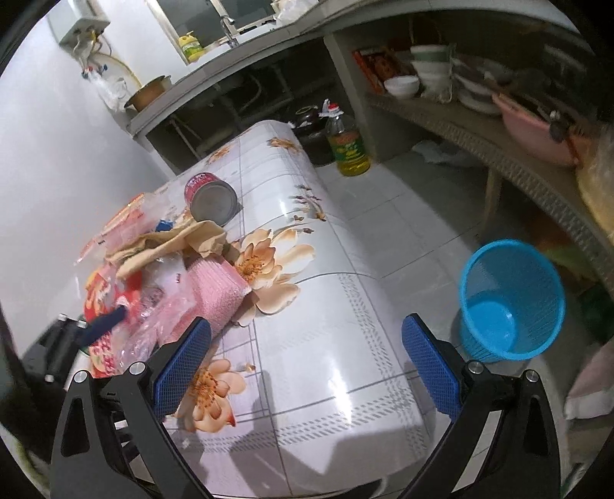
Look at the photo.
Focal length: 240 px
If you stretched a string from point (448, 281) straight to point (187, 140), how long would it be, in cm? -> 164.7 cm.
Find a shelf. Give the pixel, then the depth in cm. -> (461, 115), 44.2 cm
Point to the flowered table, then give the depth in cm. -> (326, 307), 17.2 cm
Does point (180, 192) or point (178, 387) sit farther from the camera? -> Point (180, 192).
